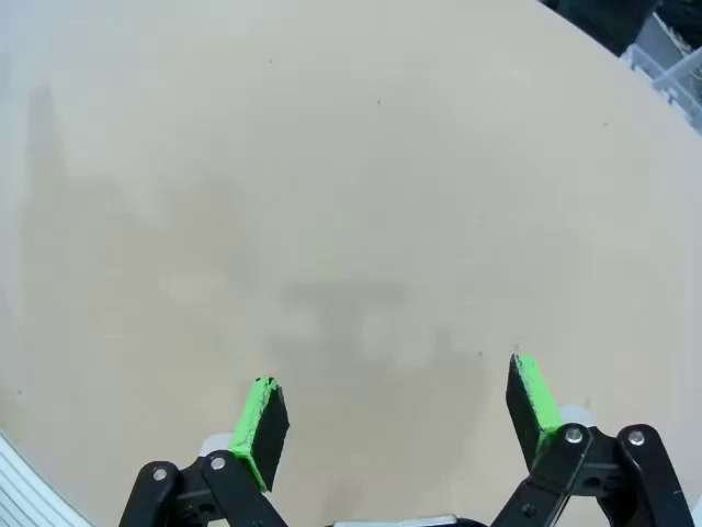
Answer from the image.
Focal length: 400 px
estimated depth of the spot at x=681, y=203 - 27.7 cm
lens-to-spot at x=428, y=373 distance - 25.4 cm
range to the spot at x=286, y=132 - 27.6 cm
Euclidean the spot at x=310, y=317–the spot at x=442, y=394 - 10.1 cm
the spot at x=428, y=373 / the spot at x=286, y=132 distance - 19.6 cm
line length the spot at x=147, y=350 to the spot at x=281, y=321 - 9.8 cm
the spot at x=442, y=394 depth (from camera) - 25.2 cm
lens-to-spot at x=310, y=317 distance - 25.8 cm
